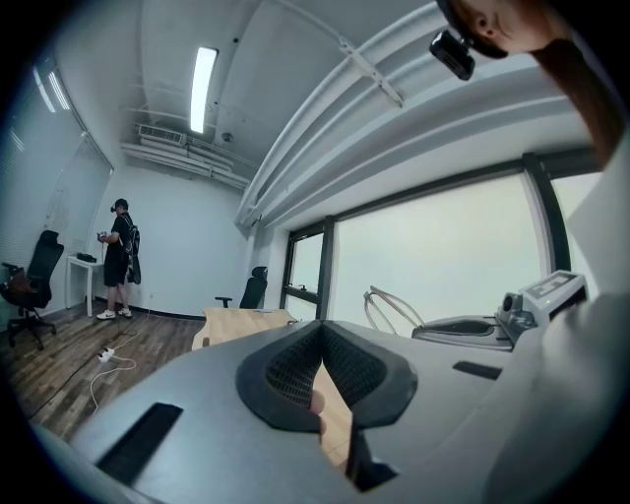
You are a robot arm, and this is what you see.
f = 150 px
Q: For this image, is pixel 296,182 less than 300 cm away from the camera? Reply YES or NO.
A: YES.
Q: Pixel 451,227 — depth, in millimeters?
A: Estimated at 747 mm.
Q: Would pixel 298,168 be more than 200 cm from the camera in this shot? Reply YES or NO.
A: NO.
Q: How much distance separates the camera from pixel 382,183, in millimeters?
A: Looks like 943 mm.
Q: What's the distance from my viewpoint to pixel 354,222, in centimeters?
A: Estimated at 142.3 cm.
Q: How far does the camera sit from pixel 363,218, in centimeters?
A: That's 134.2 cm.
